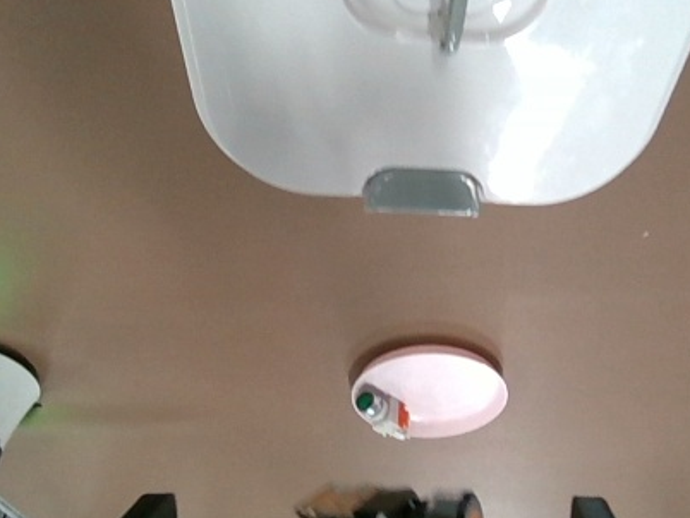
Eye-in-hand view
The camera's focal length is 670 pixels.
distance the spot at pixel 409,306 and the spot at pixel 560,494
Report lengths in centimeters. The distance is about 51.9 cm.
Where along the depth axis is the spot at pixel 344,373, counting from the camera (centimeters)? 77.1 cm, roughly.
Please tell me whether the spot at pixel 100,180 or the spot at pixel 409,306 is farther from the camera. The spot at pixel 409,306.
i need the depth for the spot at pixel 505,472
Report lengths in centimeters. It's about 93.8 cm away.
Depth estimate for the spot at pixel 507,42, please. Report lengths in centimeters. It's about 29.9 cm away.
